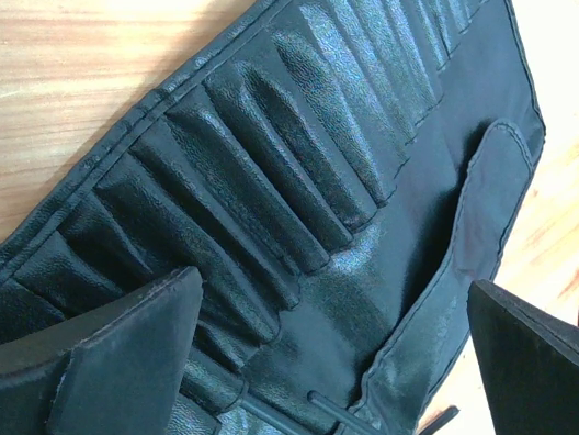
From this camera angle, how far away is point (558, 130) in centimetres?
35.1

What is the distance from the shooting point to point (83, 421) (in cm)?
8.5

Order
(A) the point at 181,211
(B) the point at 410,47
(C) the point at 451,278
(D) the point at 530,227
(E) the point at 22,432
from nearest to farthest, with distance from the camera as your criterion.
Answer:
(E) the point at 22,432 < (A) the point at 181,211 < (B) the point at 410,47 < (C) the point at 451,278 < (D) the point at 530,227

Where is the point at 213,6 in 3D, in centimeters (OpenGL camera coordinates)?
(-2.3, 6.4, -14.6)

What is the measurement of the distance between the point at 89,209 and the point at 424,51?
0.158 meters

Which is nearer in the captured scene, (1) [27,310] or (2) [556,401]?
(2) [556,401]

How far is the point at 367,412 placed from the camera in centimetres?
21.7

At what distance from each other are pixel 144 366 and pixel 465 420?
0.848 feet

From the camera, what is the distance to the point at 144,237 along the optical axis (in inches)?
5.31

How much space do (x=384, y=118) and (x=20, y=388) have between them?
6.49 inches

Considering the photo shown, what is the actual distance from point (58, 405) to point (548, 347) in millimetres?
88

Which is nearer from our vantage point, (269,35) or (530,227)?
(269,35)

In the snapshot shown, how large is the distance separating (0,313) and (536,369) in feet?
0.390

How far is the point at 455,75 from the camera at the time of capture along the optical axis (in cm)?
23.4

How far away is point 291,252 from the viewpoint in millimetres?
172

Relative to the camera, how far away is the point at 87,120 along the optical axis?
126 millimetres

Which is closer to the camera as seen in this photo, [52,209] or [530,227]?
[52,209]

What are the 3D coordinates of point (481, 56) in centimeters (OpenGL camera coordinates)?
(10.5, 8.8, -25.0)

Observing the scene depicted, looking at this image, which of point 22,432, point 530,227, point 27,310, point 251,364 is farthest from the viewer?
point 530,227

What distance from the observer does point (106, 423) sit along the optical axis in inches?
3.68

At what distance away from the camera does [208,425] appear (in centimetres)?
15.5

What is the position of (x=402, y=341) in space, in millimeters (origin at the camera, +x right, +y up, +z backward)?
(56, -60, -227)

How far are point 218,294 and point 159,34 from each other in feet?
0.257
